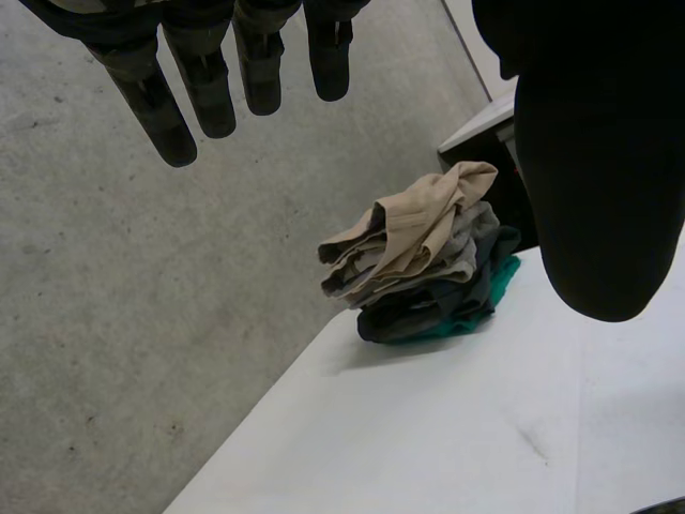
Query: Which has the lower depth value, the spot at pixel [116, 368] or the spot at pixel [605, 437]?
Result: the spot at pixel [605, 437]
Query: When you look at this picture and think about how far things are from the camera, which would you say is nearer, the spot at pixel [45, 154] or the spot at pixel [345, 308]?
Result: the spot at pixel [45, 154]
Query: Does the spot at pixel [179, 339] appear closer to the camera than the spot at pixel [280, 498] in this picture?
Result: no
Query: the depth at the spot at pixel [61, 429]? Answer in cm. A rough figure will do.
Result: roughly 53 cm
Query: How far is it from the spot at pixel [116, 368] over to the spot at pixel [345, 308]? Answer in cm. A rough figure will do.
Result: roughly 53 cm
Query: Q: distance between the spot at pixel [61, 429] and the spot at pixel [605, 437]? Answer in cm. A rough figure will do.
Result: roughly 60 cm
